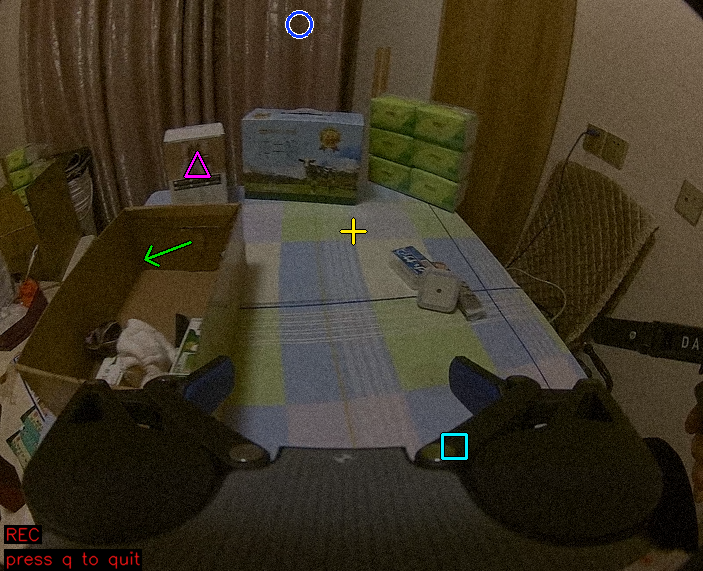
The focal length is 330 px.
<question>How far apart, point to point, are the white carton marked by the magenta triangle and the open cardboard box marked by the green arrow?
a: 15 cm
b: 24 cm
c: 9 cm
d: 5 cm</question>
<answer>b</answer>
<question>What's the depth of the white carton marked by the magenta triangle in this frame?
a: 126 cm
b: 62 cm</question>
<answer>b</answer>
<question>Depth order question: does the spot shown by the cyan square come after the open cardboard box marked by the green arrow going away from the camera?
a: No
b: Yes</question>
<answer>a</answer>
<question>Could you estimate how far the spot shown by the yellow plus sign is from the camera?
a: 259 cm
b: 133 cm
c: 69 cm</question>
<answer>c</answer>
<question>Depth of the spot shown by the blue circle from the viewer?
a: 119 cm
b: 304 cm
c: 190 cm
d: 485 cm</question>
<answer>a</answer>
